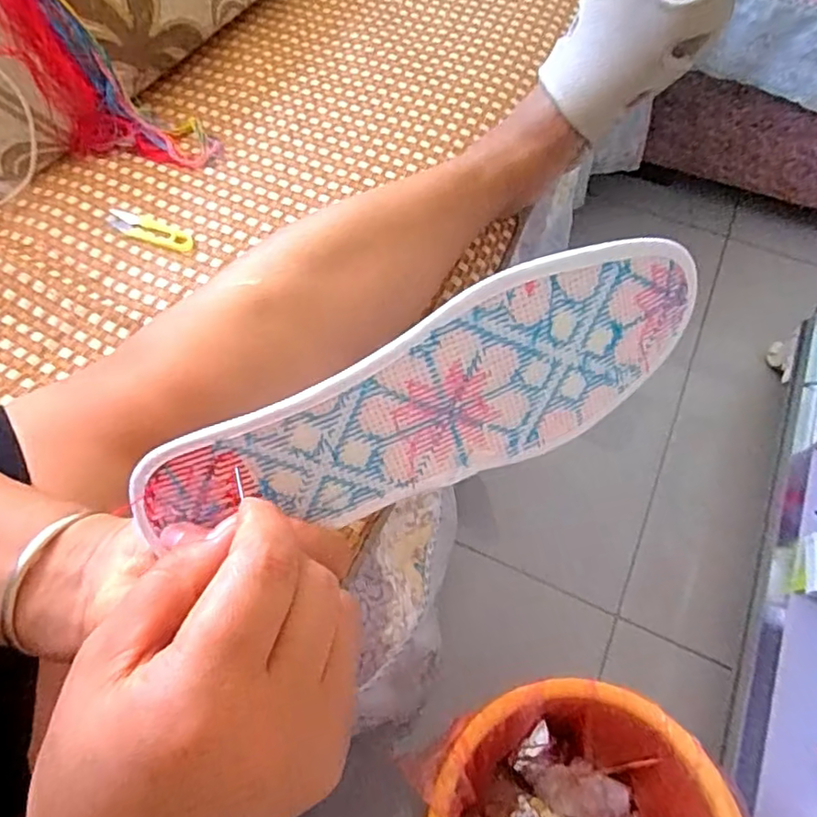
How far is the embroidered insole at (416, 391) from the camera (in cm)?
24.5
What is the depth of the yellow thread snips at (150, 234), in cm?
57.1
